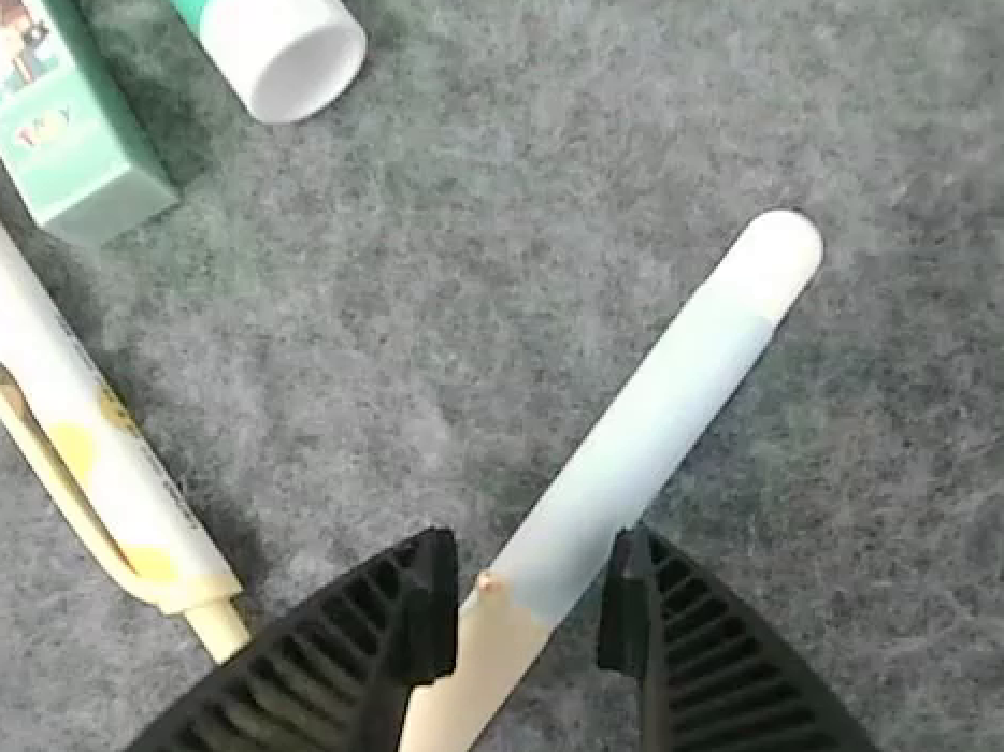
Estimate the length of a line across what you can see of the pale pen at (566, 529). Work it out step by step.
Actual size ~ 1.2 cm
Edge pixels: (534, 505), (605, 558)
Size in the image = sqrt((605 - 534)**2 + (558 - 505)**2) = 89 px
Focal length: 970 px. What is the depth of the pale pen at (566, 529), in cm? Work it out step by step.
Depth = focal length * actual size / size in the image = 970 * 1.2 / 89 = 13.1 cm
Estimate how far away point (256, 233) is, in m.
0.151
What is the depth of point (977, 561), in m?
0.137
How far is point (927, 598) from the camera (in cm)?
13.6
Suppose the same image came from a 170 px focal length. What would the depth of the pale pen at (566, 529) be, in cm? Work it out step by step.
Depth = focal length * actual size / size in the image = 170 * 1.2 / 89 = 2.3 cm
